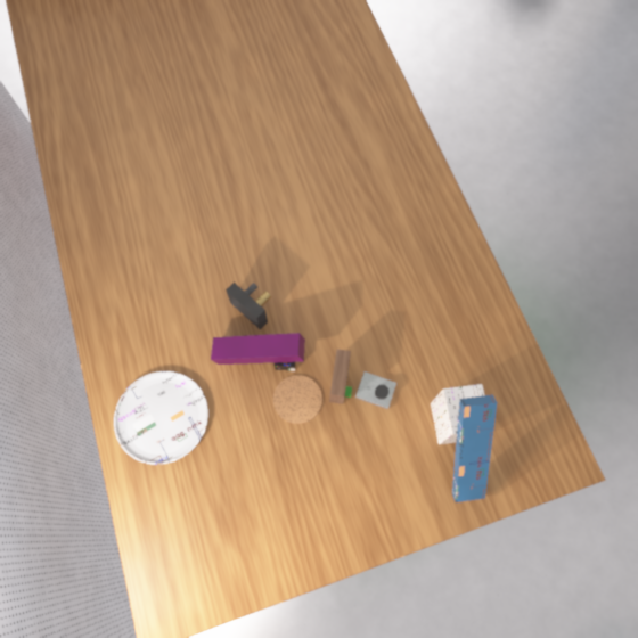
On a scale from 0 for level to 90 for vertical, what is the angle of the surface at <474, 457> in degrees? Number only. 53
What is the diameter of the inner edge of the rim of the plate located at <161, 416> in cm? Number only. 16
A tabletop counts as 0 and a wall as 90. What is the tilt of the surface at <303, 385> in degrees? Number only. 0
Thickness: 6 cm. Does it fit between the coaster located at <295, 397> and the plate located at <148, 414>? Yes.
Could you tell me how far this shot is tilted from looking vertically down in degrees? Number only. 20
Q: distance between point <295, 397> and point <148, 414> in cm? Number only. 27
